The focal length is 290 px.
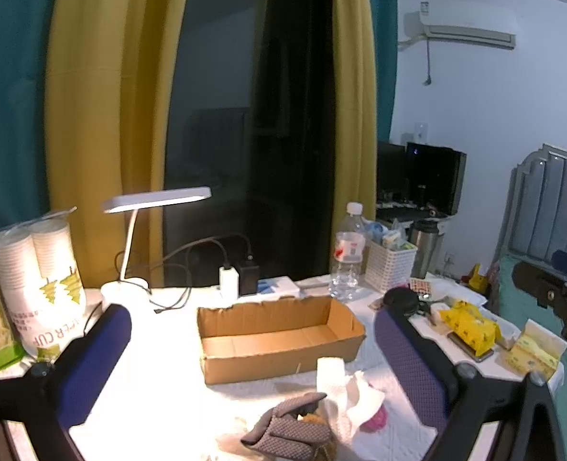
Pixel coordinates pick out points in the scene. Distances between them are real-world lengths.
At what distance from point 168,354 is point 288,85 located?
1089 mm

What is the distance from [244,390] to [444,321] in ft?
1.48

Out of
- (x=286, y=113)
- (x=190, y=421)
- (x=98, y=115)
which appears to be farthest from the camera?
(x=286, y=113)

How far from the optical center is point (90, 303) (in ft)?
1.62

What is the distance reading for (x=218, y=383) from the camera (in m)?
0.39

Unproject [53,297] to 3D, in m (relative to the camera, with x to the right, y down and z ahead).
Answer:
(-0.348, 0.106, 0.339)

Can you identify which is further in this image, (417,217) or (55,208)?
(417,217)

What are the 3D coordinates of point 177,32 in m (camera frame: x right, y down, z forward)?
(-0.224, -0.444, 0.514)

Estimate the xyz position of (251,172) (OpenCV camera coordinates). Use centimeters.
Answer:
(-12.0, -22.1, 110.3)

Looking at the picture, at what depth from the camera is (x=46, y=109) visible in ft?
1.34

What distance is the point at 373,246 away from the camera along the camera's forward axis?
0.73m

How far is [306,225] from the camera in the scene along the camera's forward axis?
1366 millimetres

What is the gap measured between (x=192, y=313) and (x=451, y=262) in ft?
7.19

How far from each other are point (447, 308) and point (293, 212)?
0.87 meters

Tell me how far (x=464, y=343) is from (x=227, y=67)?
1061mm

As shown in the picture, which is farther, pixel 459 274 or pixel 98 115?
pixel 459 274

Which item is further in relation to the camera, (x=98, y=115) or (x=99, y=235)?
(x=99, y=235)

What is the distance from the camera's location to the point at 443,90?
74.05 inches

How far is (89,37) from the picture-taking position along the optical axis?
383 mm

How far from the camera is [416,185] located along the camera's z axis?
193.5cm

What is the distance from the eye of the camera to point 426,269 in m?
0.76

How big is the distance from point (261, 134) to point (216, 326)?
81.0 cm

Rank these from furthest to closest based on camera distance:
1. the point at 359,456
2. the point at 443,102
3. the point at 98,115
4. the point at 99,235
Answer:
the point at 443,102
the point at 99,235
the point at 98,115
the point at 359,456
